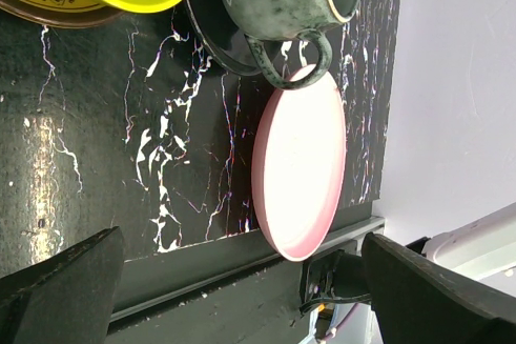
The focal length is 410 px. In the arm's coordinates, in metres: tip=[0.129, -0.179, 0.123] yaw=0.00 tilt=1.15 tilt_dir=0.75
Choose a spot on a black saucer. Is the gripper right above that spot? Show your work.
Black saucer: at (218, 32)
Where the gripper would land: (51, 201)
Error right in the image ~ 0.132 m
Error up in the image ~ 0.102 m
Image right, in the arm's axes = (cos(yaw), sin(yaw)) = (cos(0.00), sin(0.00)) = (1.000, 0.000)
Image up, in the arm's axes = (-sin(yaw), cos(yaw)) = (0.000, 1.000)
Move = error right * image right + error up * image up = 0.132 * (1.000, 0.000) + 0.102 * (0.000, 1.000) = (0.132, 0.102) m
Goal = tip + move = (0.129, -0.179) + (0.132, 0.102) = (0.261, -0.077) m
Distance to move = sqrt(0.132**2 + 0.102**2) = 0.167 m
Lined up (within 0.02 m)? 0.167 >= 0.02, so no
